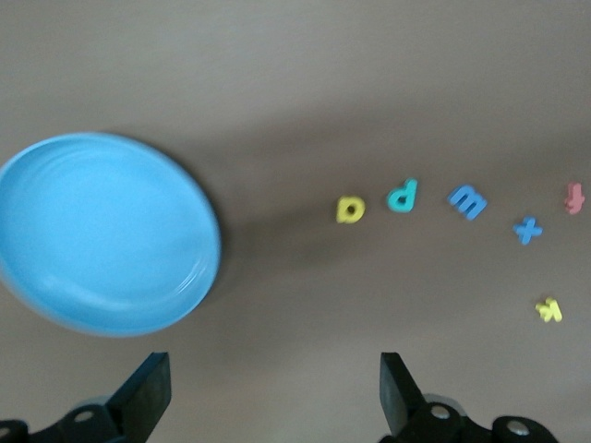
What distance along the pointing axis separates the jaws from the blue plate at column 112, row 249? 6.9 inches
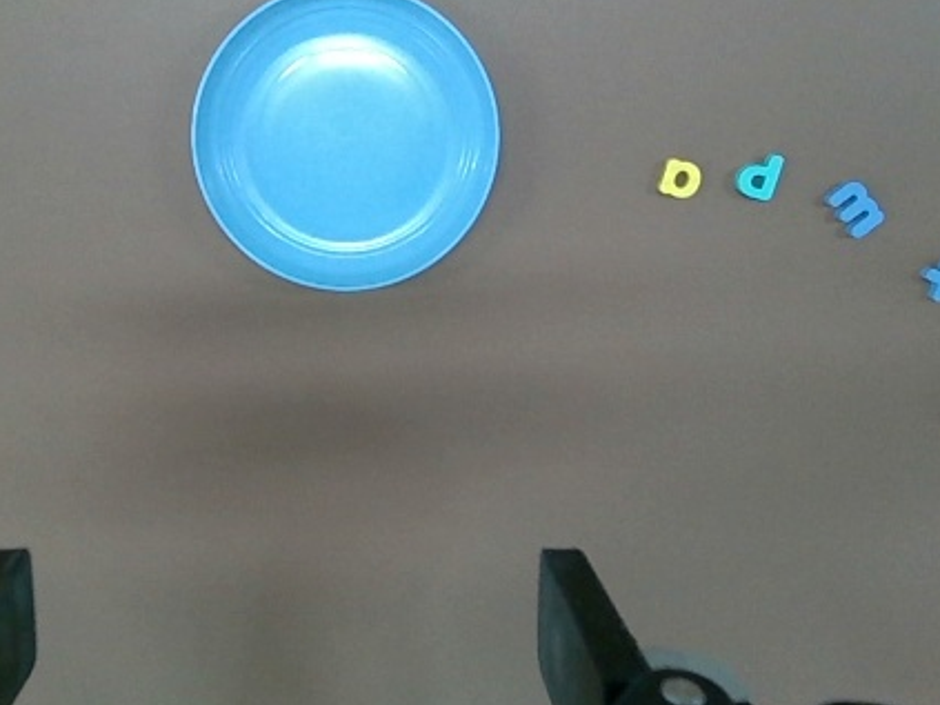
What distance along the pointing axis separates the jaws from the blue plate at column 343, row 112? 16.2 inches
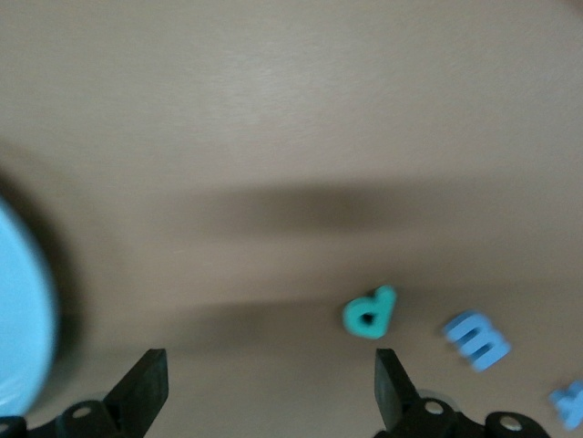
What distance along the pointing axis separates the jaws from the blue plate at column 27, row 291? 1.6 inches
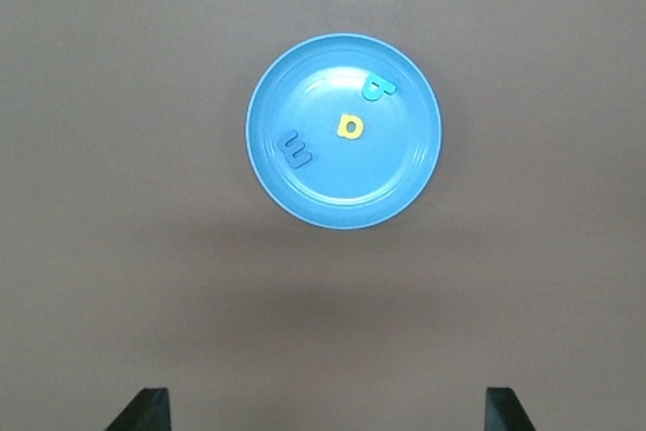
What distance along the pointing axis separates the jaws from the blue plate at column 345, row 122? 15.7 inches
